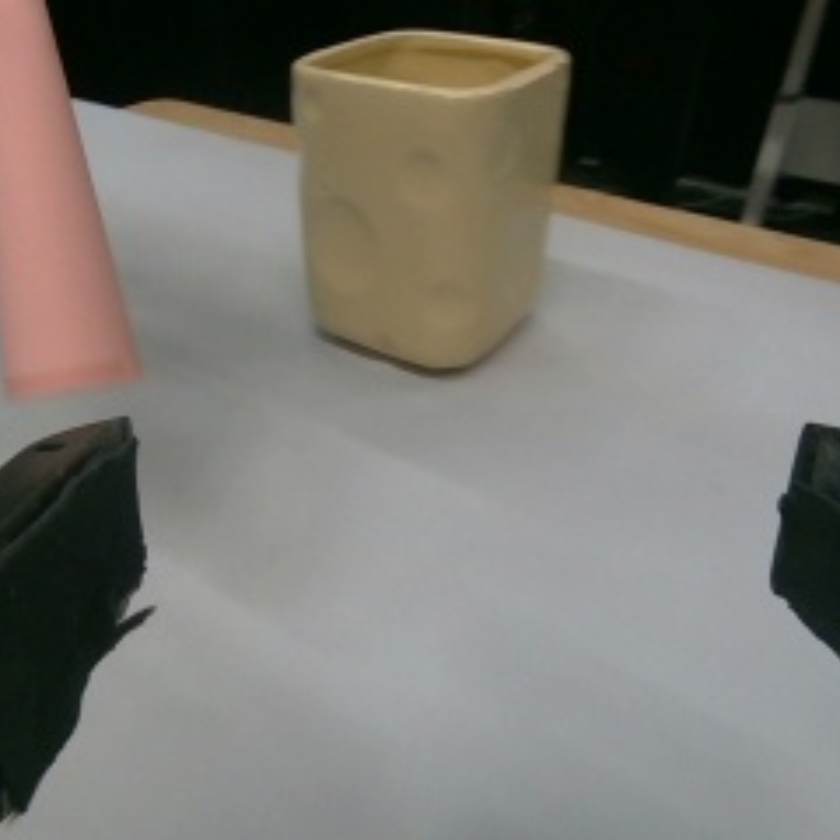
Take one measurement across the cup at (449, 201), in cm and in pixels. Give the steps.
Actual size ≈ 9.8 cm
Edges: (302, 184), (549, 214)
Size in pixels = √((549 - 302)² + (214 - 184)²) = 249 px
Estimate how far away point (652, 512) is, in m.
0.246
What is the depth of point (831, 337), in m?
0.330
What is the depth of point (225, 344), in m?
0.328
